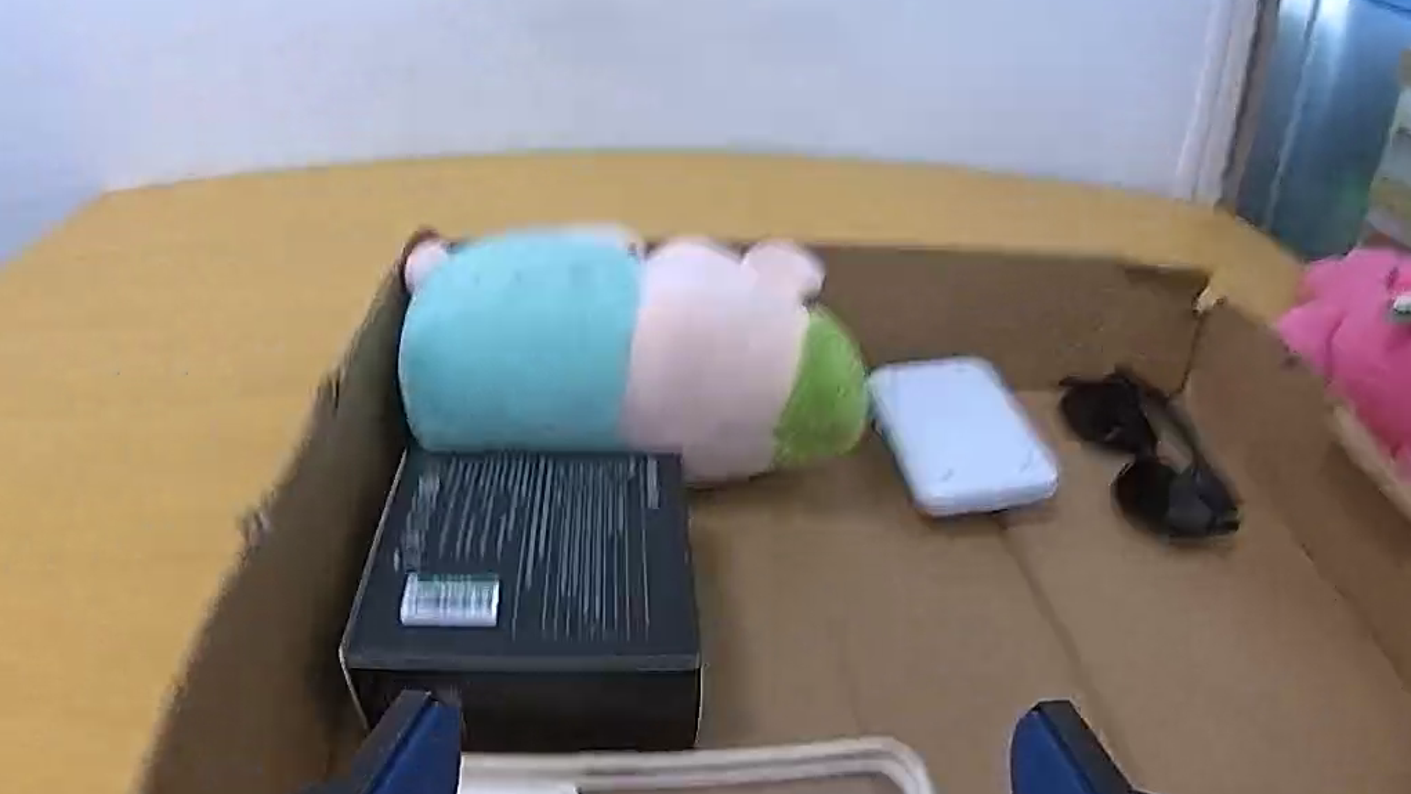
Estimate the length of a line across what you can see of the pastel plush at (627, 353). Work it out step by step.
Real size ~ 17.6 cm
Opposite edges: (401, 337), (864, 371)
Size in the image = sqrt((864 - 401)**2 + (371 - 337)**2) = 464 px
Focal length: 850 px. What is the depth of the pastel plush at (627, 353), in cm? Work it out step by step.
Distance from the camera = focal length * real size / size in the image = 850 * 17.6 / 464 = 32.2 cm
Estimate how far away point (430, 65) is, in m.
0.75
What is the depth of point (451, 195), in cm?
69.3
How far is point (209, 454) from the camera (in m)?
0.36
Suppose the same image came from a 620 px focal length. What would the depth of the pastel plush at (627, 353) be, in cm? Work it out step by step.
Distance from the camera = focal length * real size / size in the image = 620 * 17.6 / 464 = 23.5 cm
